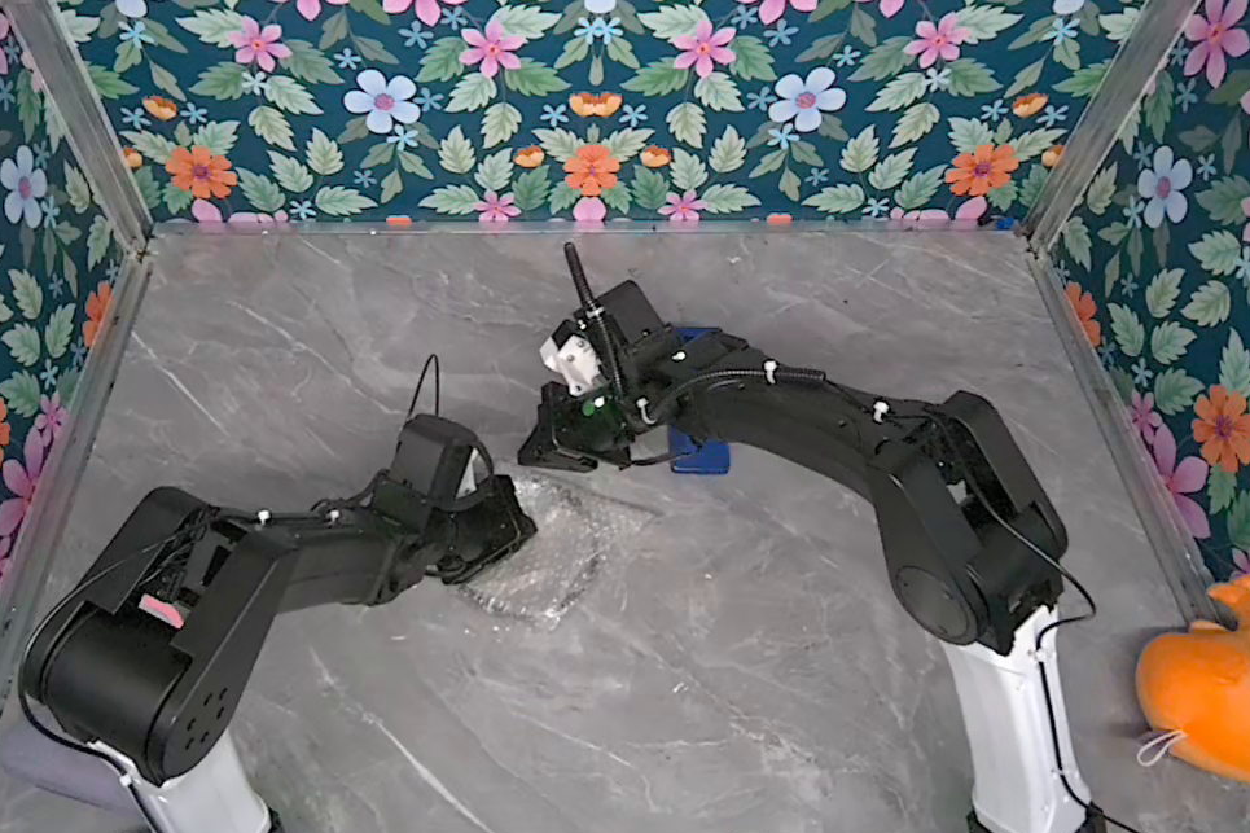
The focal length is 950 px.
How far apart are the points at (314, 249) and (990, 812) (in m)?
0.924
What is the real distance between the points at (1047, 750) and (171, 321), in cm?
96.5
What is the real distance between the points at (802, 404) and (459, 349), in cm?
53.6
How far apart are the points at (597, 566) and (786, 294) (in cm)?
44.0
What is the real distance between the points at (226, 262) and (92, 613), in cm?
75.7
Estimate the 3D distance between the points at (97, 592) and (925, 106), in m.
1.013
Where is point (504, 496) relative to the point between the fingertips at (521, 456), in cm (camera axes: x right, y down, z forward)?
-1.3, 2.3, -8.8
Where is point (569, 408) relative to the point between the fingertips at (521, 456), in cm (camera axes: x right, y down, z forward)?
4.6, -5.5, -7.3
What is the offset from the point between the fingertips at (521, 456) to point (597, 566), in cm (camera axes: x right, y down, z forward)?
7.5, 10.3, -2.6
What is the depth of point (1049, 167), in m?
1.197
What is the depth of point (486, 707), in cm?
85.3
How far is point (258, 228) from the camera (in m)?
1.258
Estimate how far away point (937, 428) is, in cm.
59.0
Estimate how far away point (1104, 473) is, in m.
1.010
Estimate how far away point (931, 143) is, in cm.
116.6
